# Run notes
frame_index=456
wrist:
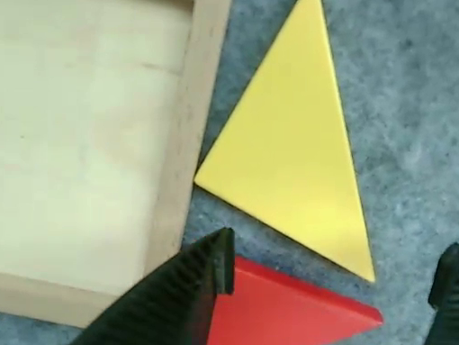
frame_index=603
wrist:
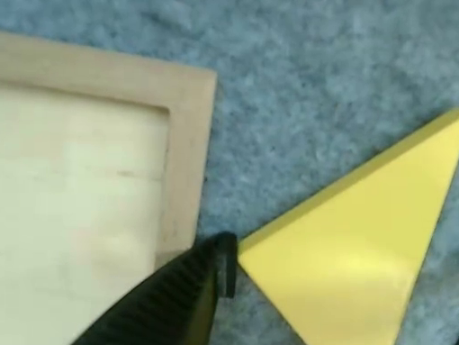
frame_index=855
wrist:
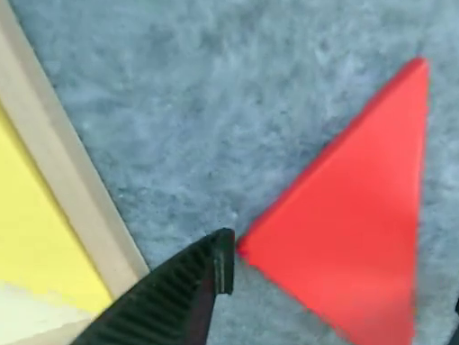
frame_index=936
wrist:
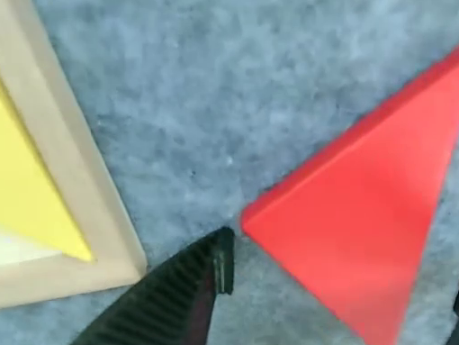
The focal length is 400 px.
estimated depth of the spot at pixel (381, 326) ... 12.2 centimetres
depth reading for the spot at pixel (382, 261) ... 11.0 centimetres
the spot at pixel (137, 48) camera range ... 9.6 centimetres
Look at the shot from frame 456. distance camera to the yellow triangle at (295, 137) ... 12.3 centimetres
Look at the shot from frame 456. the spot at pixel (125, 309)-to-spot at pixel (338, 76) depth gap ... 3.4 centimetres
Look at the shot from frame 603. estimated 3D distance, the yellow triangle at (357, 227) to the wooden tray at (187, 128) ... 5.1 centimetres
